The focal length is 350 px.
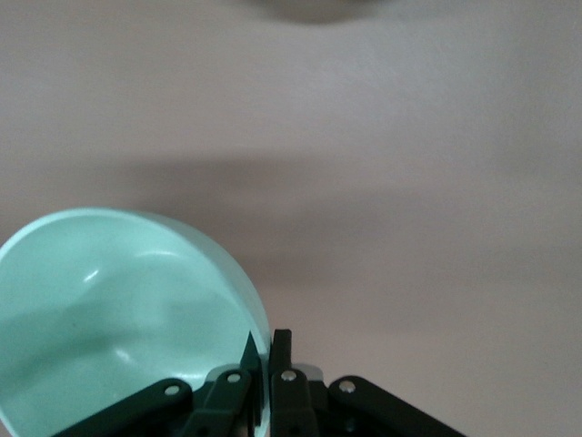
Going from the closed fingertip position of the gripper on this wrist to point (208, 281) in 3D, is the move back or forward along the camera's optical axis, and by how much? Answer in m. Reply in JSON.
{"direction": "forward", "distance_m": 0.030}

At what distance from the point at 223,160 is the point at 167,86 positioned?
6.6cm

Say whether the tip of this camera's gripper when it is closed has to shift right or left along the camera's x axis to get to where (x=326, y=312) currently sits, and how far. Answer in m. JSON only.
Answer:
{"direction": "right", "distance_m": 0.039}

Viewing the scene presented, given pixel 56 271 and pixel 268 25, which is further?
pixel 268 25

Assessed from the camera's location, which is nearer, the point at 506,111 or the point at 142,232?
the point at 142,232

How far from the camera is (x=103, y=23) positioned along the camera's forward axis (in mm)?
245

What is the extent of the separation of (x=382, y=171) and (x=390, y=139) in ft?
0.080

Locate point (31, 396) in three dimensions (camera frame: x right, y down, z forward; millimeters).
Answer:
(-120, 81, 160)

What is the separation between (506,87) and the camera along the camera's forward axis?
0.254m

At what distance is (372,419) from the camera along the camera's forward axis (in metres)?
0.095

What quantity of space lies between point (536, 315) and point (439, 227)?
11.7cm

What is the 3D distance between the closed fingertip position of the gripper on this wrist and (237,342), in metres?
0.036

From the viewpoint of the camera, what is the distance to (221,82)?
25.7cm

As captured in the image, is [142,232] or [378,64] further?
[378,64]

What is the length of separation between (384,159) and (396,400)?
0.197 meters

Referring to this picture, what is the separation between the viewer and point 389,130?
264 mm

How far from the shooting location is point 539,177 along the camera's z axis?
0.269 metres

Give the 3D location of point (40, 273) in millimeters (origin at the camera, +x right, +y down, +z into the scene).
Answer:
(-120, 25, 165)

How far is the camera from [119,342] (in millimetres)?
195

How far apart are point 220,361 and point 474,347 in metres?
0.227

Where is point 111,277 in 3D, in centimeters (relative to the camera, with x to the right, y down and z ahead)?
(-9.9, 3.1, 19.1)

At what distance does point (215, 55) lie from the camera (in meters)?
0.252

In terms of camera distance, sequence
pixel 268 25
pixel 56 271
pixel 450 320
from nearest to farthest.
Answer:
pixel 56 271, pixel 268 25, pixel 450 320

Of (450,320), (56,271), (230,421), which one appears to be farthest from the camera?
(450,320)

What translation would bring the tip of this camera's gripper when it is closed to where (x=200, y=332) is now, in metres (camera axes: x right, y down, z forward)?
(-0.042, 0.004, 0.035)

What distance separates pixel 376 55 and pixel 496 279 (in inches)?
8.00

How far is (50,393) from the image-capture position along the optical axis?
166mm
